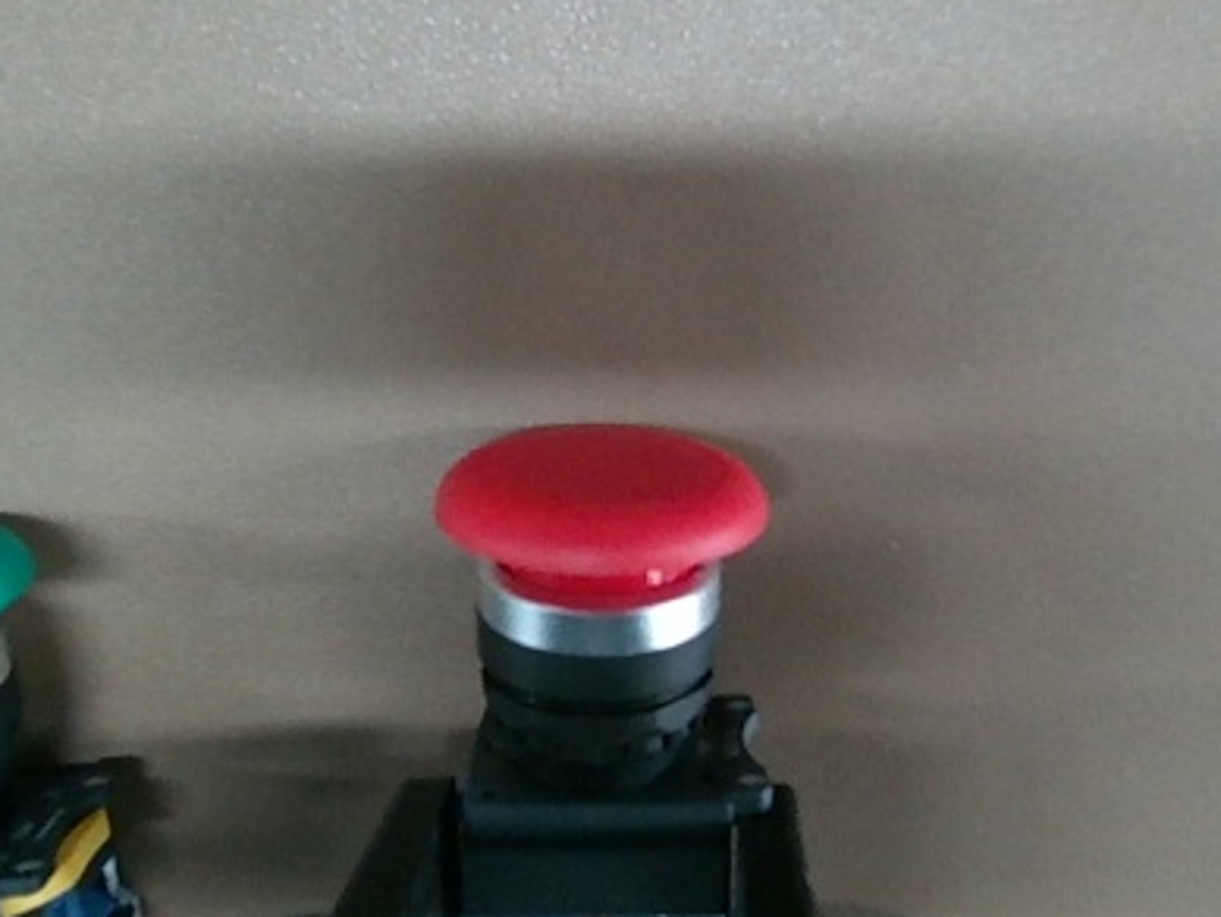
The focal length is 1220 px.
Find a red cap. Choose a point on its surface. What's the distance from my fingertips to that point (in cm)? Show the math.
Where the fingertips would meet: pixel (602, 858), depth ≈ 16.4 cm
Red cap: pixel (601, 519), depth ≈ 13.6 cm
Ahead = object depth − fingertip depth = 13.6 − 16.4 = -2.8 cm
Right of the fingertips ≈ 0.2 cm
Down from the fingertips ≈ -4.8 cm
Total distance = √(ahead² + right² + down²) = √((-2.8)² + 0.2² + (-4.8)²) = 5.6 cm
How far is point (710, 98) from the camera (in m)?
0.150
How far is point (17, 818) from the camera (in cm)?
15.7
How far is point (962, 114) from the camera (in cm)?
15.1
